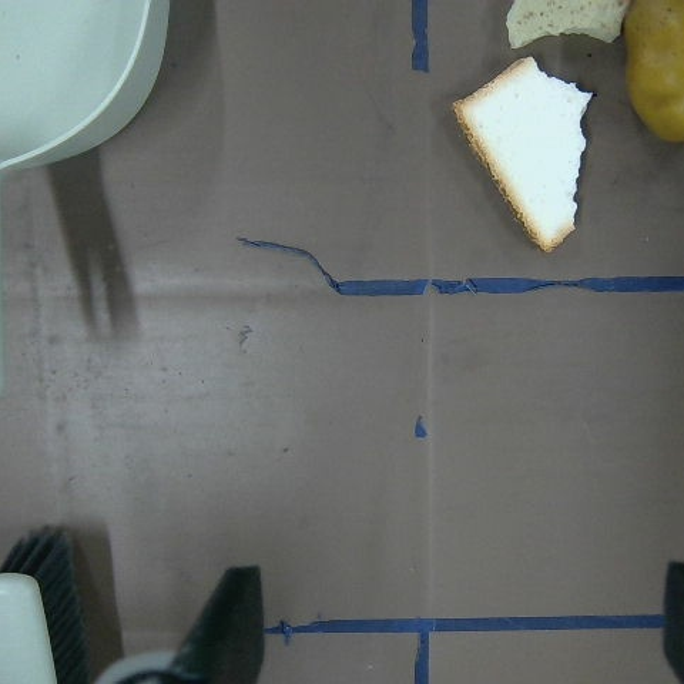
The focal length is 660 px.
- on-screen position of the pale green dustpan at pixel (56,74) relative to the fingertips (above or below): above
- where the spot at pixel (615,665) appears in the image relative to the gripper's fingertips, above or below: below
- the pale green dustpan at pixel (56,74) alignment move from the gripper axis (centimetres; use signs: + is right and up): (-23, 19)
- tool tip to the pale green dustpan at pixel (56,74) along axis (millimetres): 271
